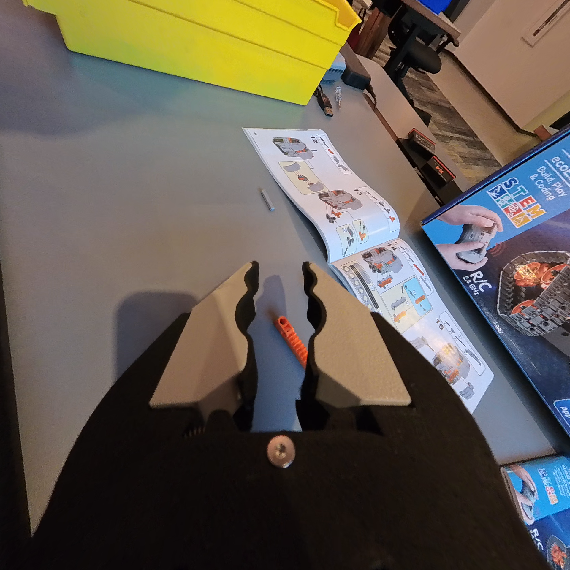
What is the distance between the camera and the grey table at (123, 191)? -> 17.7 centimeters.
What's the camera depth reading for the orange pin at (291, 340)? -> 17.5 centimeters.
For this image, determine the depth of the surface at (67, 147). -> 17.4 centimeters.
